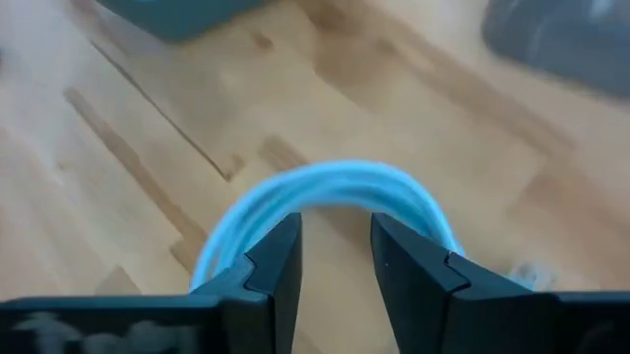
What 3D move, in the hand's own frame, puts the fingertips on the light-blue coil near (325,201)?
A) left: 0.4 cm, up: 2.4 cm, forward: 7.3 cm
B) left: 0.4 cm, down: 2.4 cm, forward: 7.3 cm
B)
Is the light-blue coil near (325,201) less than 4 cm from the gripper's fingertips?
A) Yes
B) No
B)
